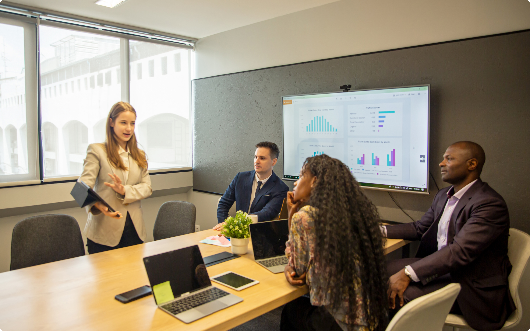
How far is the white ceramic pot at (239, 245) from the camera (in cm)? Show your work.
Edge pixels: (230, 240), (249, 240)
Physical size parallel to the image plane: about 11.7 cm
Size in pixels = 249 - 230 = 19 px
Focal length: about 360 px
Distance from the camera = focal length * physical size / size in pixels = 360 * 11.7 / 19 = 221.7 cm
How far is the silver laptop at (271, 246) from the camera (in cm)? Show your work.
Edge pixels: (275, 220), (275, 273)
Physical size parallel to the image plane: about 31.9 cm
Size in pixels = 273 - 220 = 53 px
Distance from the camera = focal length * physical size / size in pixels = 360 * 31.9 / 53 = 216.7 cm
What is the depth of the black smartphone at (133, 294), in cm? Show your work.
Edge pixels: (115, 299), (150, 287)
Physical size parallel to the image plane: about 16.7 cm
Size in pixels = sqrt((150 - 115)^2 + (299 - 287)^2) = 37 px
Distance from the camera = focal length * physical size / size in pixels = 360 * 16.7 / 37 = 162.5 cm
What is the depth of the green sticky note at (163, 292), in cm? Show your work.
Edge pixels: (160, 283), (166, 302)
Physical size parallel to the image plane: about 8.5 cm
Size in pixels = sqrt((166 - 160)^2 + (302 - 283)^2) = 20 px
Distance from the camera = focal length * physical size / size in pixels = 360 * 8.5 / 20 = 153.0 cm
